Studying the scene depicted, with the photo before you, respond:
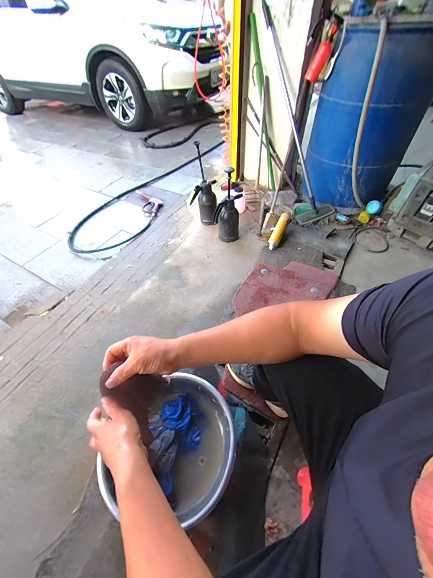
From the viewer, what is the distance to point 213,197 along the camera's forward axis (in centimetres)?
154.7

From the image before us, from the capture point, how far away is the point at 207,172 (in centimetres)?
245.0

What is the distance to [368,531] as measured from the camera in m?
0.243

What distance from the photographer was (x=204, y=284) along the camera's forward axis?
133.5 centimetres

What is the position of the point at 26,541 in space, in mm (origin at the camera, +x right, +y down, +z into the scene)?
(-546, 723, 698)

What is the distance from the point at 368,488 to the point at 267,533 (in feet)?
2.102

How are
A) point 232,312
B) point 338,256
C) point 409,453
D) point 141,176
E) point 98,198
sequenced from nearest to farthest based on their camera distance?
point 409,453
point 232,312
point 338,256
point 98,198
point 141,176

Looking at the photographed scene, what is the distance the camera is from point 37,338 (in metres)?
1.203

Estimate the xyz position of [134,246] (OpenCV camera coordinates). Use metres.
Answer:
(-0.560, -0.292, 1.659)

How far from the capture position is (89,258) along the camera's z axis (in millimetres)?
1631

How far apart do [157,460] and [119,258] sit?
119.4 cm

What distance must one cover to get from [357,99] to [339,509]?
64.69 inches

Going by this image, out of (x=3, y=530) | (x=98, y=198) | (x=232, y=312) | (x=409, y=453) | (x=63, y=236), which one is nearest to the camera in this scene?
(x=409, y=453)

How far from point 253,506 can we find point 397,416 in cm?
71.8

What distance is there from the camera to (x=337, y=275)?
131.0cm

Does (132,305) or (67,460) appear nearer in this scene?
(67,460)

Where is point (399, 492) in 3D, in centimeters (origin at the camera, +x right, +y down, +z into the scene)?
(17.0, 18.8, 22.5)

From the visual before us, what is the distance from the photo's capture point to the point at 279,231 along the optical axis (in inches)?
58.06

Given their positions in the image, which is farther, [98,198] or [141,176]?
[141,176]

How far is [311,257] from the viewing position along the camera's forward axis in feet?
4.624

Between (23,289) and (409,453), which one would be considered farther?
(23,289)

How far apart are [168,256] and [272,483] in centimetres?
121.0

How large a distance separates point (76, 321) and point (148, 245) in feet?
2.172
